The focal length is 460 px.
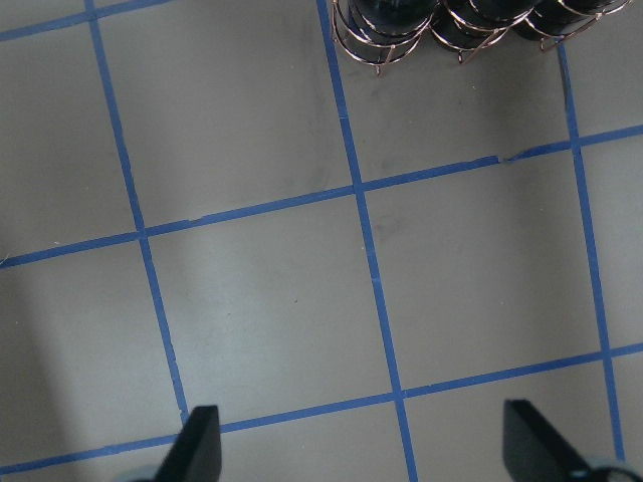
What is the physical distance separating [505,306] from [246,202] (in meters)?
0.310

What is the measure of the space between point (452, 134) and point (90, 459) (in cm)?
55.8

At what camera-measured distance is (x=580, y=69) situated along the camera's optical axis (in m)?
0.491

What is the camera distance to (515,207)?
1.662 ft

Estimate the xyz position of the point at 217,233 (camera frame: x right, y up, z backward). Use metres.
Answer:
(-0.122, 0.005, -0.514)

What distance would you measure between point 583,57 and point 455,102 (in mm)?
142

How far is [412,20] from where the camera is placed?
1.120 ft

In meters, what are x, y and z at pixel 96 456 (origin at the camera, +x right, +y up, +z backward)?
(-0.271, -0.257, -0.542)

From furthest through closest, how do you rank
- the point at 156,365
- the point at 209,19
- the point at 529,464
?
the point at 156,365 > the point at 209,19 > the point at 529,464

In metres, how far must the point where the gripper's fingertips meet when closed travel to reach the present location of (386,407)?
0.400

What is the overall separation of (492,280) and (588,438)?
219 mm

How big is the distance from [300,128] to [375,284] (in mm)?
190

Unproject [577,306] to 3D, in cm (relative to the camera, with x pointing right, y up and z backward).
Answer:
(27.8, -7.7, -51.7)

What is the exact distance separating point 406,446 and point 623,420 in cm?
25.1

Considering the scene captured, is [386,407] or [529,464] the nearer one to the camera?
[529,464]

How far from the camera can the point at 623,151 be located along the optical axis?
499mm

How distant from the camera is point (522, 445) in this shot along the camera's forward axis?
13.1 cm

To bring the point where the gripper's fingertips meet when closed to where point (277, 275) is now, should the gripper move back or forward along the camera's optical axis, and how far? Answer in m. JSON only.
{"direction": "forward", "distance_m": 0.358}

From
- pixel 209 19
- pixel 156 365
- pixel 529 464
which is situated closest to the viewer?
pixel 529 464

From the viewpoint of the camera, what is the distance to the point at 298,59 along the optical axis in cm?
49.4

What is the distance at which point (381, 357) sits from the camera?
0.526m

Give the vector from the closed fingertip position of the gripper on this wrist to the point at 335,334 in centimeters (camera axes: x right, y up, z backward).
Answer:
(-0.2, -4.9, -36.4)

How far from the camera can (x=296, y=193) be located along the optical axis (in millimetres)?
508

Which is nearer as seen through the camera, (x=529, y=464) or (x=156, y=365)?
(x=529, y=464)

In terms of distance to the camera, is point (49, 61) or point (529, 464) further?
point (49, 61)

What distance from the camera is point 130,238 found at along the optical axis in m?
0.515

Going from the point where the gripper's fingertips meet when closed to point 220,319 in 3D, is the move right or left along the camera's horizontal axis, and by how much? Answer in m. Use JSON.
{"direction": "left", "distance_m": 0.132}
